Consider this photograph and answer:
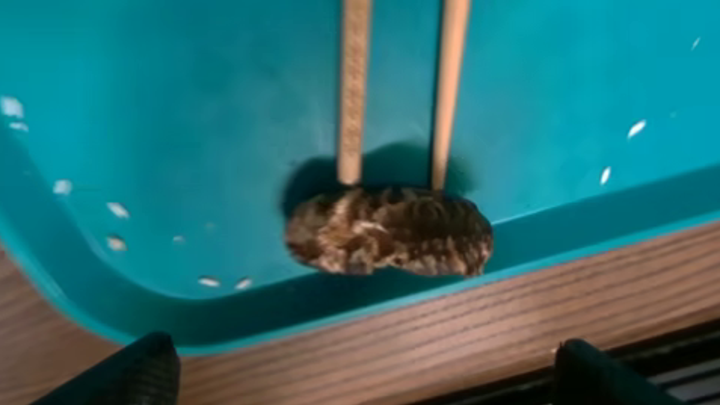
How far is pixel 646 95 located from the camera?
16.1 centimetres

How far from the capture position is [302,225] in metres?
0.16

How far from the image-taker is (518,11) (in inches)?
5.58

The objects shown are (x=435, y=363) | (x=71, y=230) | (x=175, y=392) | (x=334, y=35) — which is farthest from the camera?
(x=435, y=363)

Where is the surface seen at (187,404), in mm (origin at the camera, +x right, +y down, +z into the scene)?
(-79, 93, 230)

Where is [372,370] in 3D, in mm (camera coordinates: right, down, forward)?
(6, 77, 228)

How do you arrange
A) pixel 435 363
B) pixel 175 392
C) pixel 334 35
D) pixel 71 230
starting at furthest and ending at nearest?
pixel 435 363
pixel 71 230
pixel 334 35
pixel 175 392

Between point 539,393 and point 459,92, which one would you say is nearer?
point 459,92

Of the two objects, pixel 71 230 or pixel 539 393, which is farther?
pixel 539 393

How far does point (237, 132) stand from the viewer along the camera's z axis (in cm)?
15.5

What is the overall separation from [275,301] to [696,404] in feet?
0.71

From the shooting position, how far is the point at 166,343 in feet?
0.30

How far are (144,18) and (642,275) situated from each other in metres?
0.22

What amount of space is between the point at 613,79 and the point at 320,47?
0.10 metres

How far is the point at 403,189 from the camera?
0.16 metres

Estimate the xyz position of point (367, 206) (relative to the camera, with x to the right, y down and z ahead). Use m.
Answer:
(0.002, 0.001, 0.157)

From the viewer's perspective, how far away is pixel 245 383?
0.739ft

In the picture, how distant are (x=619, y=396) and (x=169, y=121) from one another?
0.447ft

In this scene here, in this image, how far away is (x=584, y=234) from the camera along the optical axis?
0.18 meters

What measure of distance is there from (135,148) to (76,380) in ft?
0.32

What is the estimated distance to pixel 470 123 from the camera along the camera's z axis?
0.526 feet

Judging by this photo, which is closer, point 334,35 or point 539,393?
point 334,35

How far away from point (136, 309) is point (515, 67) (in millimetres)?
157
